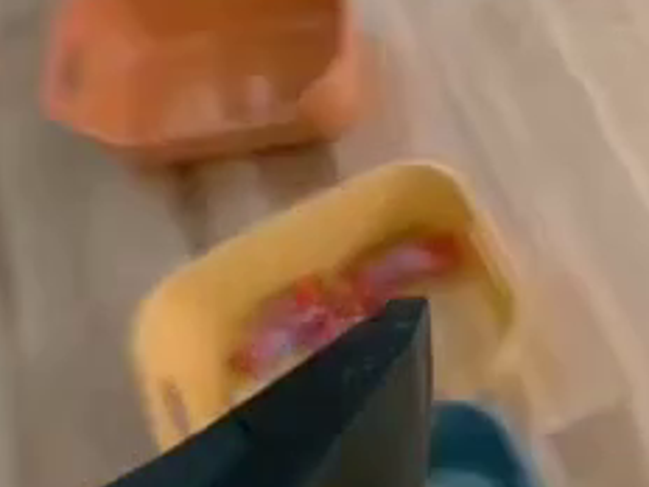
camera-nearest of the spot at pixel (289, 76) and the spot at pixel (342, 365) - The spot at pixel (342, 365)
the spot at pixel (99, 261) distance from viewpoint - 0.509 m
measured depth of the spot at pixel (409, 214) - 0.432 m
